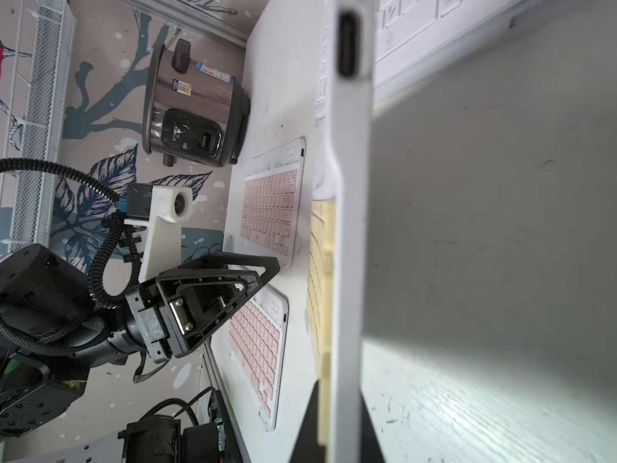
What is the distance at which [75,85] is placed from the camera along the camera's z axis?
635 millimetres

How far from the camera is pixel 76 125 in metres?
0.643

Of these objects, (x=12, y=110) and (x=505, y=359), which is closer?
(x=505, y=359)

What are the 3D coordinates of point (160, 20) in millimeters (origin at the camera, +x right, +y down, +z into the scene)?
(-330, -444, 681)

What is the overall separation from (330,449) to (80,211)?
0.780 m

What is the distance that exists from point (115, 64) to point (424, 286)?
2.552ft

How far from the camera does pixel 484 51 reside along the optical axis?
0.487ft

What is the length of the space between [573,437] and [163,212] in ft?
0.988

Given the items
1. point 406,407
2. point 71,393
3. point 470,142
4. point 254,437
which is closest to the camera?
point 470,142

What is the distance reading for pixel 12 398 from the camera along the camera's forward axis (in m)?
0.283

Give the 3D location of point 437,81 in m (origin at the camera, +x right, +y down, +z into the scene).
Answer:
(0.083, -0.089, 0.174)

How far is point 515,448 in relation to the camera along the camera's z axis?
12.3 cm

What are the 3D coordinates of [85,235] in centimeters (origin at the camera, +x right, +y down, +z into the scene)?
(-47.7, 0.7, 66.8)

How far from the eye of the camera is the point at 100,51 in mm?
646

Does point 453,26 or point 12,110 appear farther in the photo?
point 12,110

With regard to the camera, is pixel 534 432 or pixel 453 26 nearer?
pixel 534 432

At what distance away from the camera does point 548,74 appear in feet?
0.397

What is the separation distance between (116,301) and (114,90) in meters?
0.570

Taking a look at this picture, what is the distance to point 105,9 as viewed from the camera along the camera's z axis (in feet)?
2.102

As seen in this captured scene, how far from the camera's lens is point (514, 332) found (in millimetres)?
125

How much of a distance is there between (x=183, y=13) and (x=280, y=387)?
29.67 inches

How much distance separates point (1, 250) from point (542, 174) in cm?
84.7

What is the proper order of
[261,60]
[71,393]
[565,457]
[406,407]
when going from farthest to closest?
1. [261,60]
2. [71,393]
3. [406,407]
4. [565,457]
